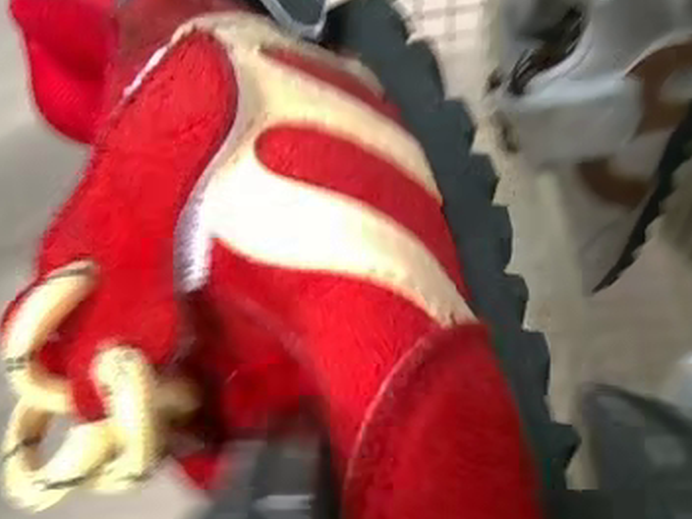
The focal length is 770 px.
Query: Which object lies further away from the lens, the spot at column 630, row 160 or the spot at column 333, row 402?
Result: The spot at column 630, row 160.
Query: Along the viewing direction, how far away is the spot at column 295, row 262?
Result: Roughly 3.4 in.
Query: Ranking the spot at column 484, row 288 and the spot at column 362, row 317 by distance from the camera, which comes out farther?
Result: The spot at column 484, row 288.
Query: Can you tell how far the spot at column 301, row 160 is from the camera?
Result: Roughly 3.7 in.
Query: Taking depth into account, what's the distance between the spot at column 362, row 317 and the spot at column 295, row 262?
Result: Roughly 0.4 in.
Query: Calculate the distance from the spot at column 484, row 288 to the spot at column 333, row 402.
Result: Roughly 1.6 in.
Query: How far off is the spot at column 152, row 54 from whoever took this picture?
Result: Roughly 4.2 in.
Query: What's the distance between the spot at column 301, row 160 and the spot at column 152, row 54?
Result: Roughly 1.1 in.
